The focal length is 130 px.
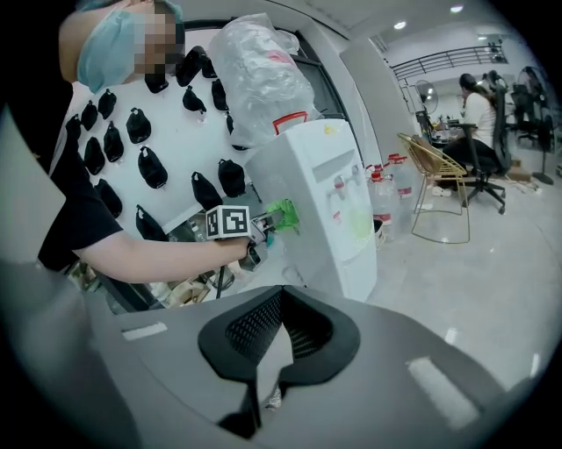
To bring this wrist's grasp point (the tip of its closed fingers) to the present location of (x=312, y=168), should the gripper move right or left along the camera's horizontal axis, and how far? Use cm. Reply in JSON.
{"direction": "right", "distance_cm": 7.1}

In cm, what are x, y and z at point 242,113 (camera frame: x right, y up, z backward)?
(-12.0, 32.5, -32.2)

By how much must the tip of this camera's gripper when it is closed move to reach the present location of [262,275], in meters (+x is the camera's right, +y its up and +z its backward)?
(-0.098, -0.233, -0.562)

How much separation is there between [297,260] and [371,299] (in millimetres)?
474

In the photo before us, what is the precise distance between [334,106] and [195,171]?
5.474 ft

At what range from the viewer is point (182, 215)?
26.86 inches

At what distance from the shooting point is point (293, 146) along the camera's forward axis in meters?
0.245

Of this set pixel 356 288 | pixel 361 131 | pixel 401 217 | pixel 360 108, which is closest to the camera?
pixel 356 288

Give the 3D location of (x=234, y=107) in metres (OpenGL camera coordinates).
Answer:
(-0.147, 0.352, -0.318)

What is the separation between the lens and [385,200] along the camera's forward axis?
738mm

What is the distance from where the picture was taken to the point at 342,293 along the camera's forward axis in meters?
0.422

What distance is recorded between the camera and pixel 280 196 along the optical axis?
38.9cm

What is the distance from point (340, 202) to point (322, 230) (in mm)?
126

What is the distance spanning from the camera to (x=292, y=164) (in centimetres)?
27.1

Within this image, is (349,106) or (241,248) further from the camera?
(349,106)

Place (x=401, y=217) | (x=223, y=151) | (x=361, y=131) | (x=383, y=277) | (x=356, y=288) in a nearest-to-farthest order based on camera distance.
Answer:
(x=356, y=288) → (x=383, y=277) → (x=223, y=151) → (x=401, y=217) → (x=361, y=131)

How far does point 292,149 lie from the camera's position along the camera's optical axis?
247mm

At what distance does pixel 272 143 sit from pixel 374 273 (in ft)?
2.405

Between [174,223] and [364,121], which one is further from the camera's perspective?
[364,121]

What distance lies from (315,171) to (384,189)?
28.95 inches

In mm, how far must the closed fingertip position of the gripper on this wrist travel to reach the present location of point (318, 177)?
284

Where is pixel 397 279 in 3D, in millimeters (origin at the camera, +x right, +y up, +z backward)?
(653, -328, -581)

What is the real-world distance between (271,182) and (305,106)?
25.1 centimetres

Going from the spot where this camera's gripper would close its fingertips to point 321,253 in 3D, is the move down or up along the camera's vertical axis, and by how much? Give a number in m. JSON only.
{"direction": "down", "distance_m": 0.045}

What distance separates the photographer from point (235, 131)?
408 millimetres

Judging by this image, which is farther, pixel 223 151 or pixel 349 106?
pixel 349 106

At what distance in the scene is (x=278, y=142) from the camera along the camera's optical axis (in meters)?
0.261
